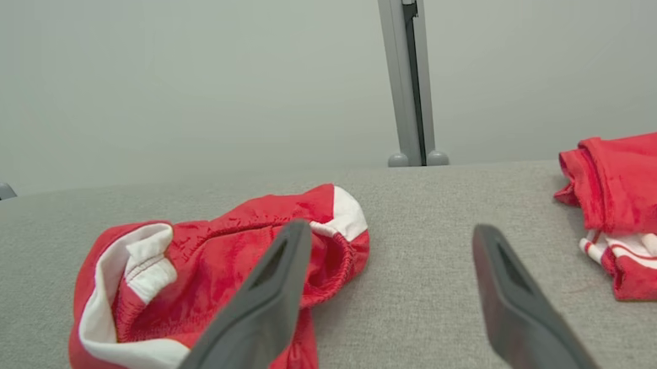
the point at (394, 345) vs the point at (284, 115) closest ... The point at (394, 345).
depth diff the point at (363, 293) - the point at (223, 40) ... -46.5 cm.
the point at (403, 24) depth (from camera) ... 64.6 cm.
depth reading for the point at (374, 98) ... 71.0 cm.
